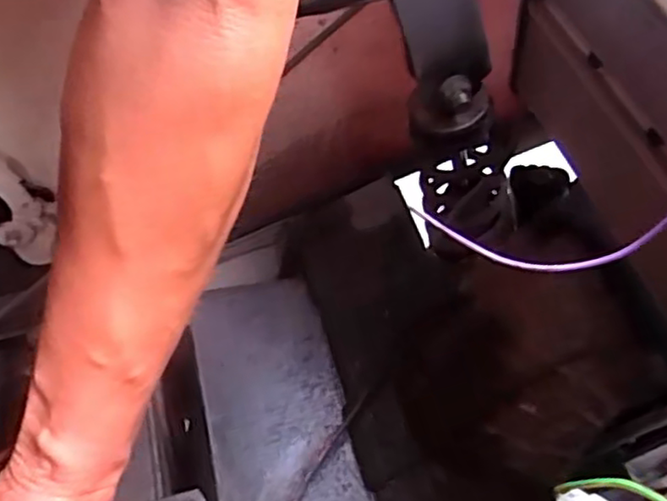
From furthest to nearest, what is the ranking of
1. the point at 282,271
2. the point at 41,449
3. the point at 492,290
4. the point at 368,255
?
the point at 282,271 > the point at 368,255 > the point at 492,290 > the point at 41,449

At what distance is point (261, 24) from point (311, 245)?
9.83 inches

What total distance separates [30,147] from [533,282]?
0.300m

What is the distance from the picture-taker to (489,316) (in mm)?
341

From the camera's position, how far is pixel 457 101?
329 mm

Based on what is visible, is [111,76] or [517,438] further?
[517,438]

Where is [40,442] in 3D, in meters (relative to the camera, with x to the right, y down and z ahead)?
(-0.114, 0.075, 0.286)

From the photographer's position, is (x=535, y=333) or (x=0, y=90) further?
(x=0, y=90)

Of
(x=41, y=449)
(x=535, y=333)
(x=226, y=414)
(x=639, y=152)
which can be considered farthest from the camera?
(x=226, y=414)

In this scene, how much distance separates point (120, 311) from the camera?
10.55 inches

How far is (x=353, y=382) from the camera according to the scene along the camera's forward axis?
0.400 metres

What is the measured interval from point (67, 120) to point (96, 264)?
0.054 m

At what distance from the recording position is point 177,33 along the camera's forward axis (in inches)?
8.82

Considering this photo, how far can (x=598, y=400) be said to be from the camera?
0.298m

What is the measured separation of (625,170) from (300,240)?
0.283 meters

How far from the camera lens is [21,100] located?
38.6cm

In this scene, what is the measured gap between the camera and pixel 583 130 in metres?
0.247

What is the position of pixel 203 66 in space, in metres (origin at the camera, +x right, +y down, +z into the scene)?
(-0.042, -0.062, 0.227)

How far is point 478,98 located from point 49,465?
0.257 meters

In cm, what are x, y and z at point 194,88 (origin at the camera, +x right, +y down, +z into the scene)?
(-4.5, -5.5, 22.8)

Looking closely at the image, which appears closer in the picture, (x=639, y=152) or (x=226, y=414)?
(x=639, y=152)

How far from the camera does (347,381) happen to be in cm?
40.5

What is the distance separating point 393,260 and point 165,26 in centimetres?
22.9
